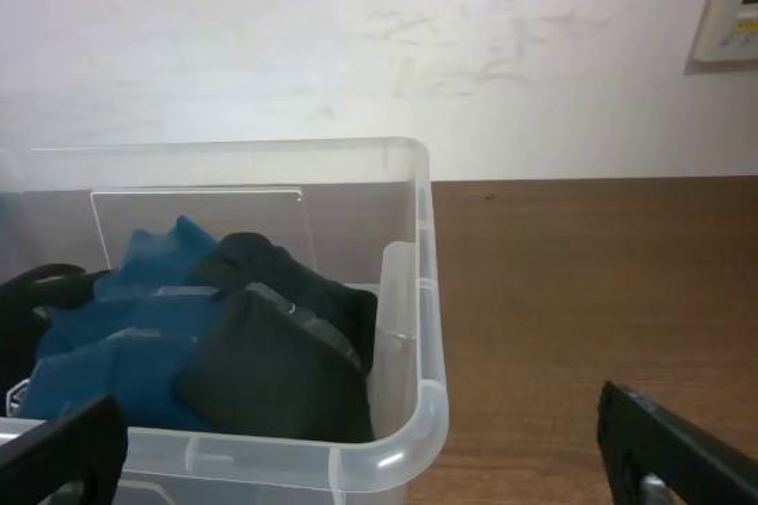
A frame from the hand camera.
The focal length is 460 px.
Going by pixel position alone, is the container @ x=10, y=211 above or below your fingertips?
above
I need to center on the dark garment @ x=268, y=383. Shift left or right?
left
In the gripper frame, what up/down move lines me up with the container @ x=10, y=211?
65mm down
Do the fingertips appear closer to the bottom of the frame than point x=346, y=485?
no
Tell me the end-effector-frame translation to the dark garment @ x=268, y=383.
37mm left; 85mm down; 109mm forward
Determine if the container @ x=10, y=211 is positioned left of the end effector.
yes
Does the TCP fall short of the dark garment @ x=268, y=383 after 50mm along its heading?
yes
